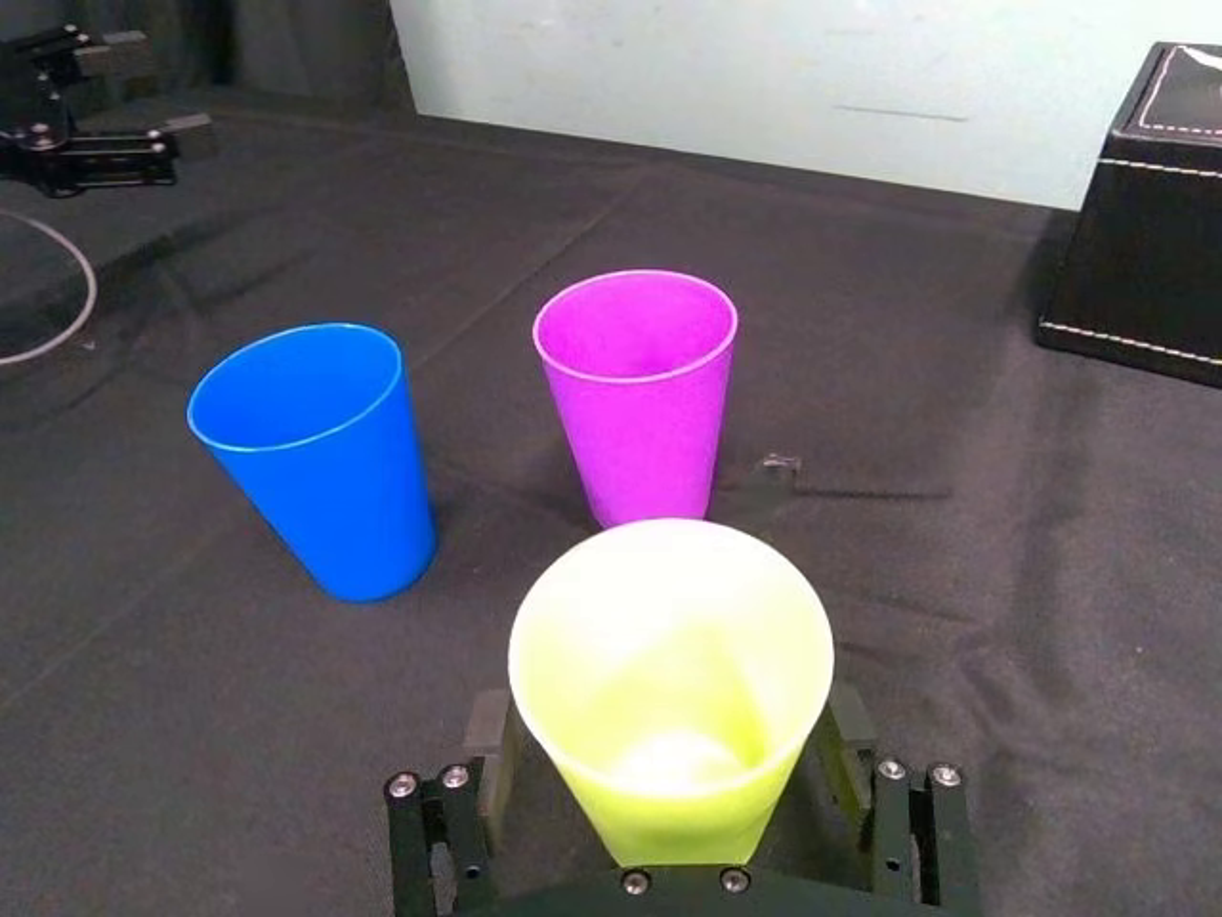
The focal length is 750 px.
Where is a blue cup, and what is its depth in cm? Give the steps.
Pixel: (302, 411)
Edge pixels: (256, 342), (433, 555)
Span in pixels = sqrt((433 - 256)^2 + (555 - 342)^2) = 277 px
True span: about 9.3 cm
Depth = focal length * true span / span in pixels = 750 * 9.3 / 277 = 25.2 cm
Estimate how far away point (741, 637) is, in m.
0.17
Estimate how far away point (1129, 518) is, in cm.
26.7
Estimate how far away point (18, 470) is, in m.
0.34
